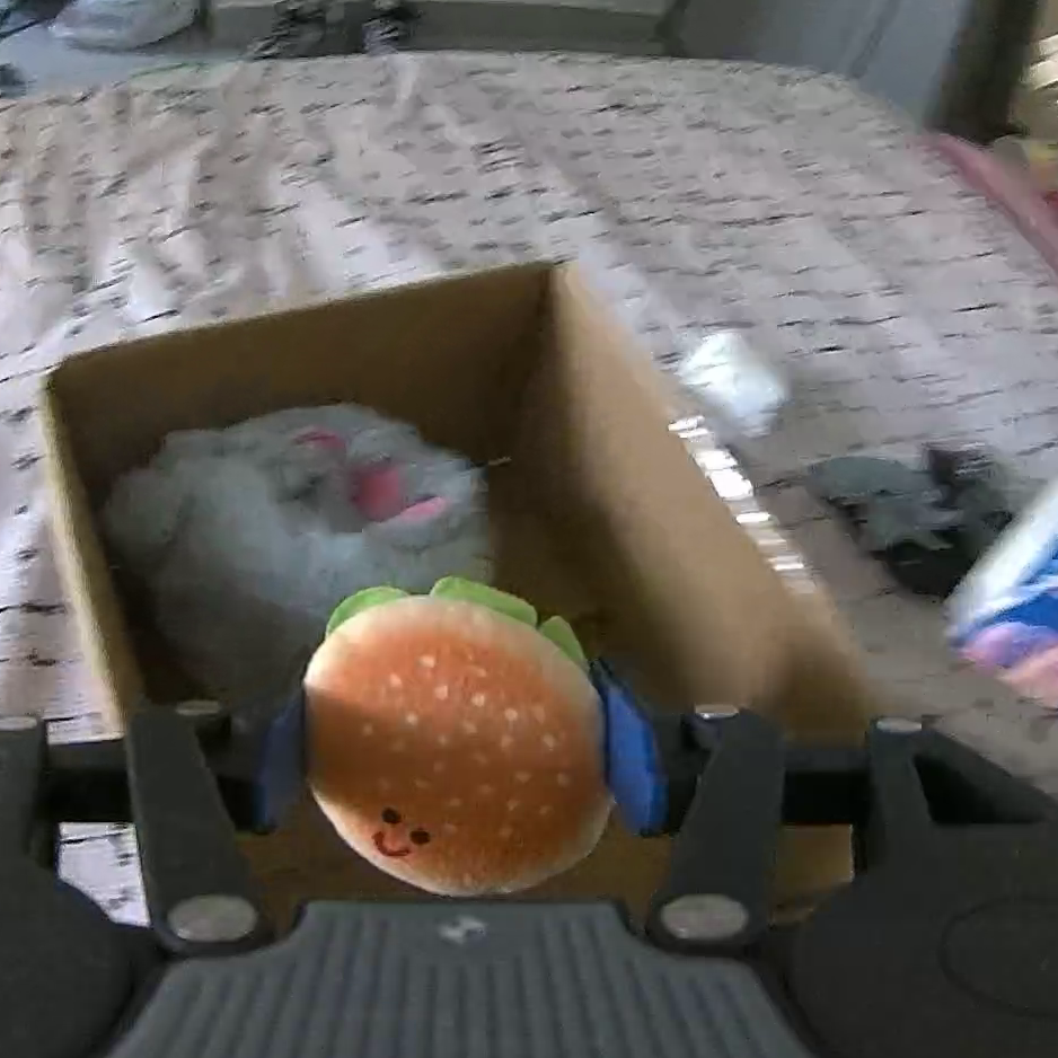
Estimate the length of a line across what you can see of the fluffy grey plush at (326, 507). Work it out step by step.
Real size ≈ 9.2 cm
Opposite edges: (145, 601), (442, 449)
Apparent size = √((442 − 145)² + (601 − 449)²) = 334 px
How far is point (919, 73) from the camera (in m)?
1.039
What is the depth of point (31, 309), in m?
0.326
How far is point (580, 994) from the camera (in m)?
0.052
